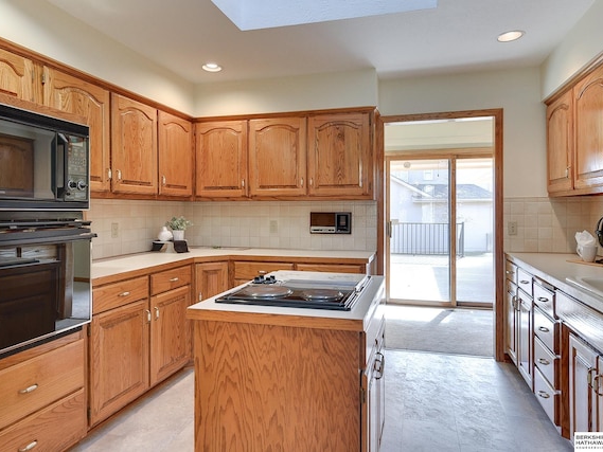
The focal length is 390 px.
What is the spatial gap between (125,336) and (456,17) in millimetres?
2810

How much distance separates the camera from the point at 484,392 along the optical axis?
2.69 metres

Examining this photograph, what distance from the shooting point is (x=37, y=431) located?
1.76 m

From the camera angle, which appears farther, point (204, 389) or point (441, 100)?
point (441, 100)

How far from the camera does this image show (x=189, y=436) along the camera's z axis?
2.20 meters

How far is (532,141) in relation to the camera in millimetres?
3153

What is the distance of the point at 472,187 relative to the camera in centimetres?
515

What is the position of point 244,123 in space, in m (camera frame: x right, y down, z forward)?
(-0.52, -0.94, 3.58)

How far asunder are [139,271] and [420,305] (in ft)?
12.5

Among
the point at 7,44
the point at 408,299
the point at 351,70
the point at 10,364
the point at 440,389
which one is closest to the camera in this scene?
the point at 10,364

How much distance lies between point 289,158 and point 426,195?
254 cm

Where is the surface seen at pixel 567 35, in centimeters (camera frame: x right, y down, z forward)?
(179, -128, 258)

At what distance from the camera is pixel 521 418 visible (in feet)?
7.66

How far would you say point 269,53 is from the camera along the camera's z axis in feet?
9.71

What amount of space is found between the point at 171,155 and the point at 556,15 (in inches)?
116

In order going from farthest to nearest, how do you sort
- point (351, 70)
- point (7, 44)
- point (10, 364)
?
1. point (351, 70)
2. point (7, 44)
3. point (10, 364)

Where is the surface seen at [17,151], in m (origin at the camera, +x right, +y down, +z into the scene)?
(-1.14, -0.30, 1.60)

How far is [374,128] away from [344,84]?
46cm

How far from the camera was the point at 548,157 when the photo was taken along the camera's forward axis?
10.1 feet

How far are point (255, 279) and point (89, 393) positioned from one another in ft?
3.87

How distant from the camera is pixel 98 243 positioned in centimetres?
295

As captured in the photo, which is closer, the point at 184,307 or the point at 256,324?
the point at 256,324

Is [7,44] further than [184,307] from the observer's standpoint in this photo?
No
